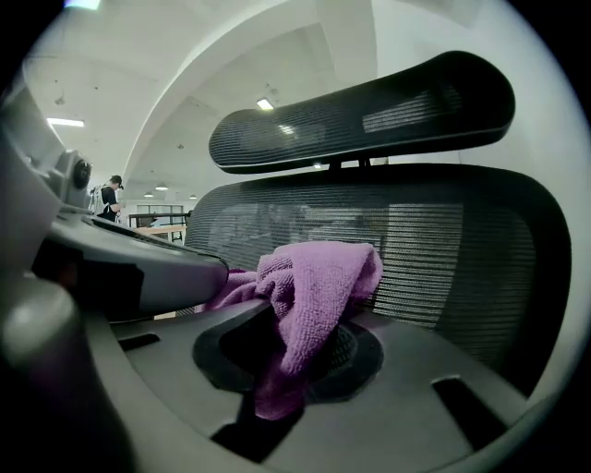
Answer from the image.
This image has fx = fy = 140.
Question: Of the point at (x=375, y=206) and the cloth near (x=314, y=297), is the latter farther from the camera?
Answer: Nope.

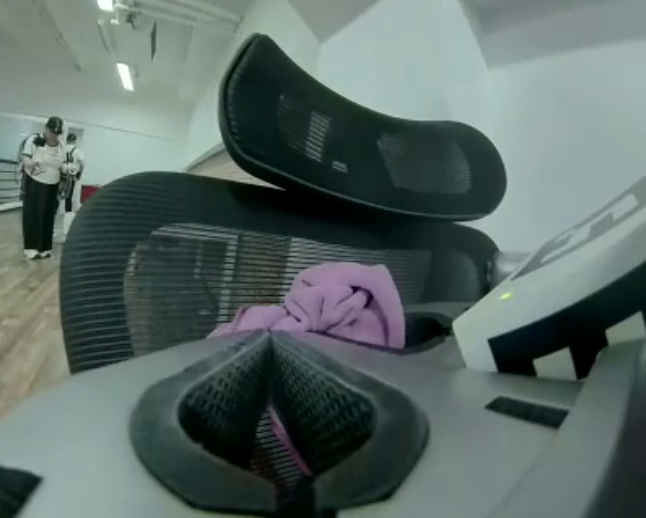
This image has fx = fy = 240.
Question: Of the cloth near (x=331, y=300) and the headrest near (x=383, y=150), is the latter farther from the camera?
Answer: Yep.

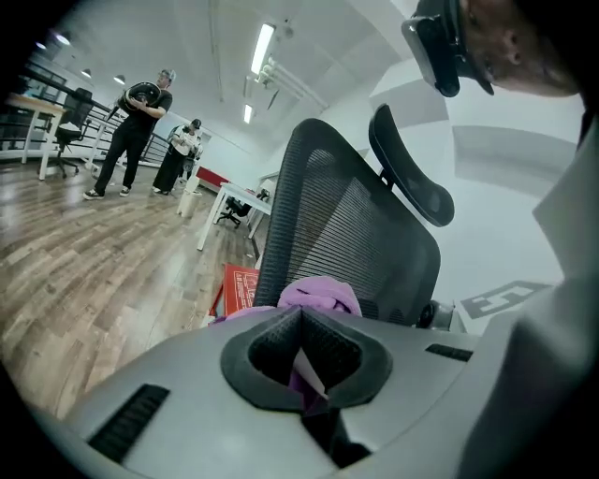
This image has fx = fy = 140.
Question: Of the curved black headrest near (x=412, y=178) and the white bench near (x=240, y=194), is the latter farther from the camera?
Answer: Yep.

